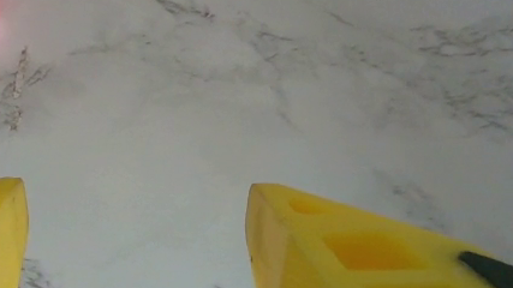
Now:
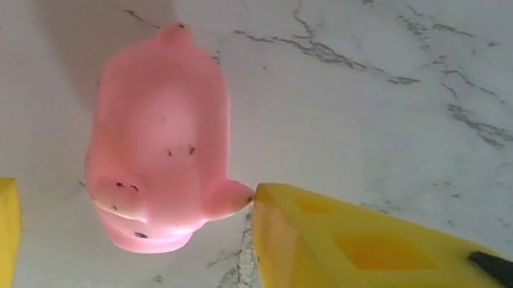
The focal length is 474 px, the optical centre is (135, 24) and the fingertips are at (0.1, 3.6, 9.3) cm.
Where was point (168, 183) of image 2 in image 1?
out of view
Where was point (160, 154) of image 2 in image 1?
out of view
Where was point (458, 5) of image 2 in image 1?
out of view
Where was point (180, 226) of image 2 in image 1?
out of view
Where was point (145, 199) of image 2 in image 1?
out of view
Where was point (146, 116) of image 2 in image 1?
out of view
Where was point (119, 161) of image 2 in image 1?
out of view
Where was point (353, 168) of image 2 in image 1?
[87, 25]
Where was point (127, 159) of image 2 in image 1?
out of view
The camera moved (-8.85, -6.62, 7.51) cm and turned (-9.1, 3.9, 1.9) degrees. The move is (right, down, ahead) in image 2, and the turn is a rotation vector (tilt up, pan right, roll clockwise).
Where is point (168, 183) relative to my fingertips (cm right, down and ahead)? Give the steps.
Match in image 1: out of view, so can't triangulate
Depth by eye: about 9.4 cm
Right of the camera = (x - centre x) * depth / focal length = (168 - 135) * 9.4 / 474 = 0.7 cm
Down from the camera = (y - centre y) * depth / focal length = (183 - 24) * 9.4 / 474 = 3.2 cm
Offset = (right, down, depth) - fingertips = (0.7, 3.2, 9.4) - (0.1, 3.6, 9.3) = (0.6, -0.4, 0.1) cm
Would the fingertips close on that exact spot? yes
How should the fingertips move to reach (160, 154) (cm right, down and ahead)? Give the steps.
Match in image 1: out of view, so can't triangulate
Depth by eye: about 9.4 cm
Right of the camera = (x - centre x) * depth / focal length = (160 - 135) * 9.4 / 474 = 0.5 cm
Down from the camera = (y - centre y) * depth / focal length = (154 - 24) * 9.4 / 474 = 2.6 cm
Offset = (right, down, depth) - fingertips = (0.5, 2.6, 9.4) - (0.1, 3.6, 9.3) = (0.4, -1.0, 0.1) cm
Would the fingertips close on that exact spot? maybe
